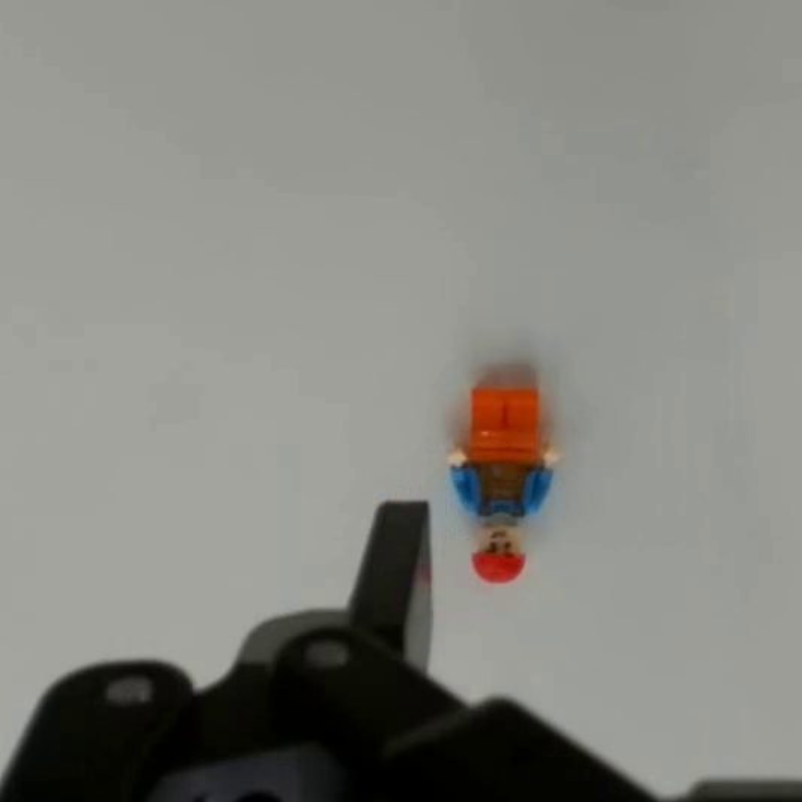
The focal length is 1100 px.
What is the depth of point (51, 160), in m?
0.25
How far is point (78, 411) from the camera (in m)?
0.25
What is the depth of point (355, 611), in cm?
12.6
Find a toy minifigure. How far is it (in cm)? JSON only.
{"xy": [500, 465], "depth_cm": 24.8}
